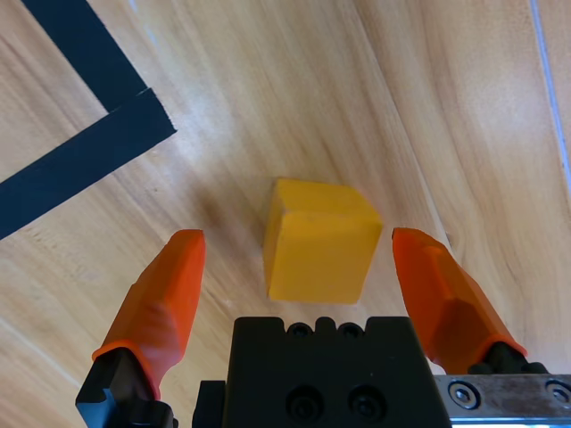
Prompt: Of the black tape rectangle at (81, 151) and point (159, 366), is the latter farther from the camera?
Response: No.

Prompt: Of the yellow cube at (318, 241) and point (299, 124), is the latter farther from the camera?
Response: Yes.

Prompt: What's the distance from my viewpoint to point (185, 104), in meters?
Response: It's about 0.145m away.

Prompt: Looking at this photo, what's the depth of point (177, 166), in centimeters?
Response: Close to 15.4cm.

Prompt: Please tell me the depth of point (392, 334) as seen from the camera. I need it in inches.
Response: Roughly 3.1in.

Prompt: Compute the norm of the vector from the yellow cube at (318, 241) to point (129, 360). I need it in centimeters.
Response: roughly 7.2cm

